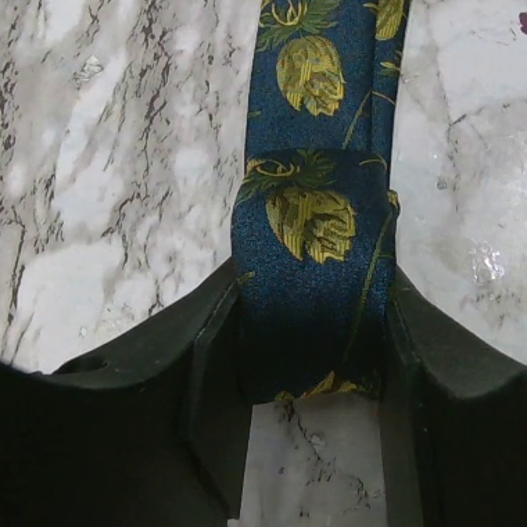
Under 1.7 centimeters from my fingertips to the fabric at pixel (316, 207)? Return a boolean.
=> False
